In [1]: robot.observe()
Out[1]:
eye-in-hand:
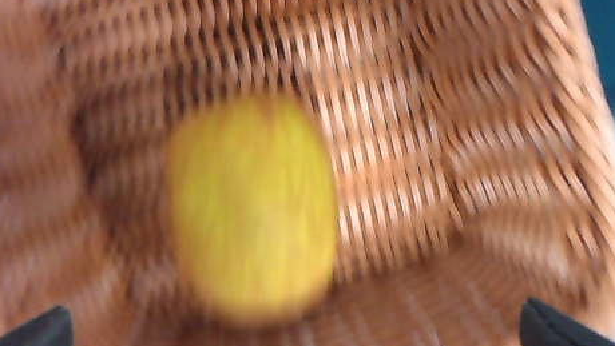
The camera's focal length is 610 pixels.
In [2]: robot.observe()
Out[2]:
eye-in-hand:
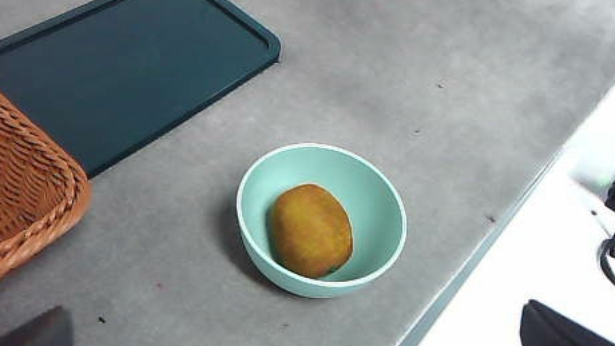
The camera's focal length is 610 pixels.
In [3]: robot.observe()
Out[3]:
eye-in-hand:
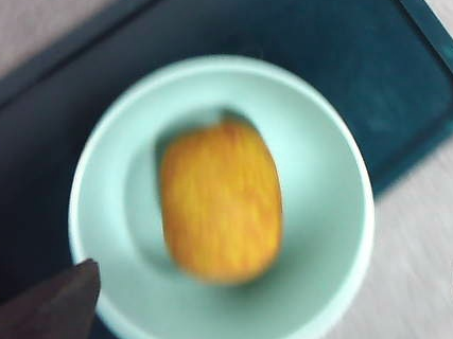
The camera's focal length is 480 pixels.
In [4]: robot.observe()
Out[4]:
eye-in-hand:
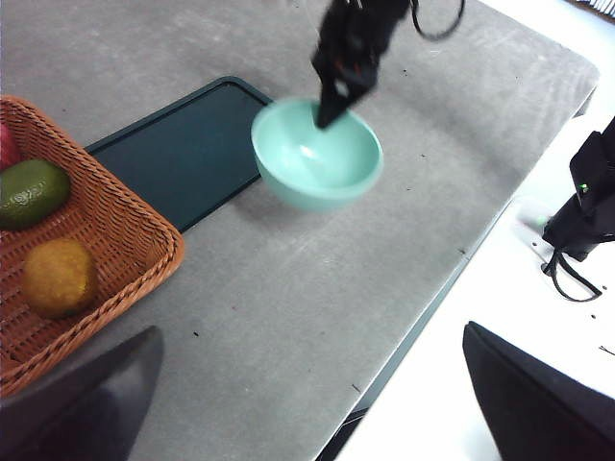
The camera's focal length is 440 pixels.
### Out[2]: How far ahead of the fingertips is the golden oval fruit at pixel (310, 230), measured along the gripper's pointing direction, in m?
~0.276 m

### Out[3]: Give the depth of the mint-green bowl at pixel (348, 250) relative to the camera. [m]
~0.213 m

